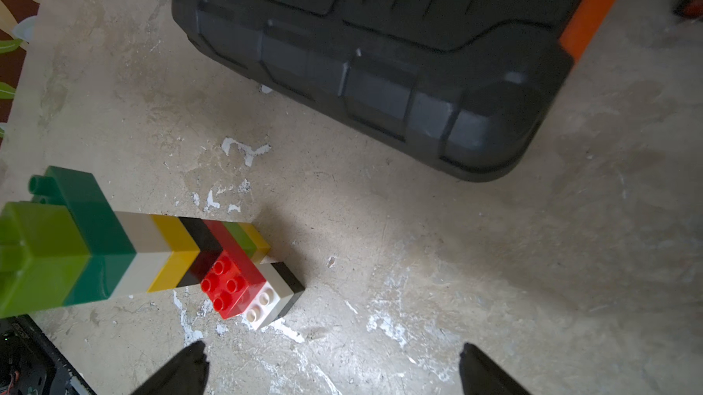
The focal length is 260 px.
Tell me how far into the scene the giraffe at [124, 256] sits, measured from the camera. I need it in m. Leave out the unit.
0.129

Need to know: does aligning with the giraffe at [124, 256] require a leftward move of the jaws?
Yes

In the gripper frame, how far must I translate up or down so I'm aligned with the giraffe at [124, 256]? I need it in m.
0.011 up

